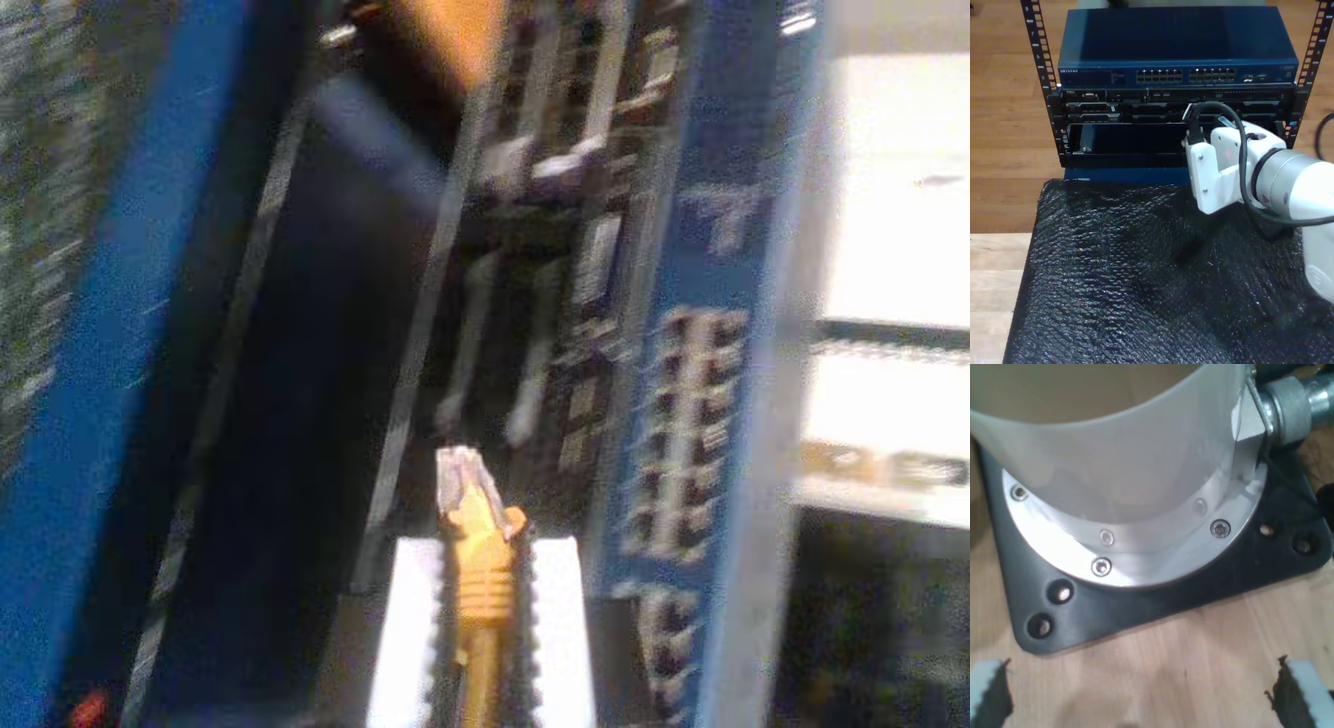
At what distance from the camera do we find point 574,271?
33.8 centimetres

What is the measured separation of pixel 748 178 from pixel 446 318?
12.1 centimetres

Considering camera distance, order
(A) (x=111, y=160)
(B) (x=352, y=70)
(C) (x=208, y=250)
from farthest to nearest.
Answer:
(B) (x=352, y=70) → (C) (x=208, y=250) → (A) (x=111, y=160)

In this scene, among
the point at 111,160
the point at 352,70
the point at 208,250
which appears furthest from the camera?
the point at 352,70

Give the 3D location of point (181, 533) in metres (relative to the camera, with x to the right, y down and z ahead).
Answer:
(-0.132, 0.072, 0.391)

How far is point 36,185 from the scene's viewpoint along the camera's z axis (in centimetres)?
30.3

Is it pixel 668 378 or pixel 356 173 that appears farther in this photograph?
pixel 356 173

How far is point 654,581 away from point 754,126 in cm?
16.8

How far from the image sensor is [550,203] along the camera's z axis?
34.3 centimetres

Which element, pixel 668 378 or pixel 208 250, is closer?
pixel 668 378

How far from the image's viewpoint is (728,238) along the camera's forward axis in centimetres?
33.3

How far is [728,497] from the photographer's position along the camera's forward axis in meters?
0.322

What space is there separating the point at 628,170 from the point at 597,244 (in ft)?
0.098

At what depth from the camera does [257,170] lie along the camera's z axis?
1.324ft

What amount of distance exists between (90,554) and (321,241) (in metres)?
0.170

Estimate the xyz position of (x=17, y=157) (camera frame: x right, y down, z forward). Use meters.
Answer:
(-0.152, -0.065, 0.295)

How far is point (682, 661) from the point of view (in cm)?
31.5

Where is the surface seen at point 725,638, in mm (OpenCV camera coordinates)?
(79, 96, 322)

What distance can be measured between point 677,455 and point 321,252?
0.667 ft

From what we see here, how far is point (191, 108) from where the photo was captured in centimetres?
37.0

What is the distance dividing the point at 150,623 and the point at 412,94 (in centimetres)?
28.2

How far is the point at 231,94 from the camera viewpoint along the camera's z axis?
38.9 centimetres
